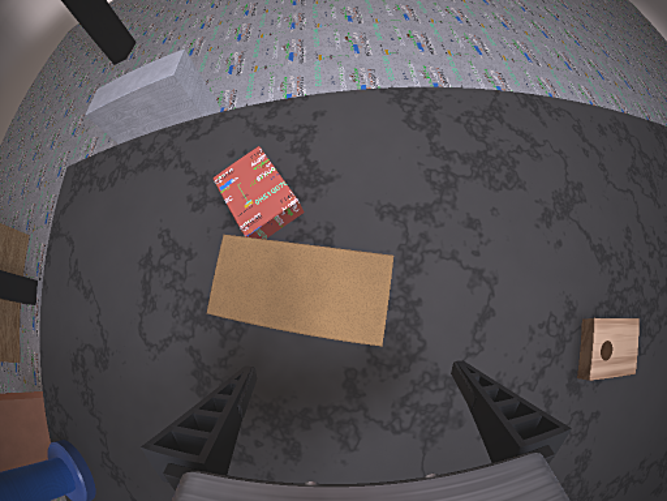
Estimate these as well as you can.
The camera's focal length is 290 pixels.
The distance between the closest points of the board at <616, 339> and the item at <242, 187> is 11 in.
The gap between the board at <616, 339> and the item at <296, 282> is 8 in.
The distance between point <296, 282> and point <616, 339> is 11 in.
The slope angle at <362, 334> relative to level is 1°.
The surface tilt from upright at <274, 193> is 90°.
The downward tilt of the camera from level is 74°.
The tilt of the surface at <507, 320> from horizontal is 0°.
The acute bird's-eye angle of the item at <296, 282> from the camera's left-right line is 9°.
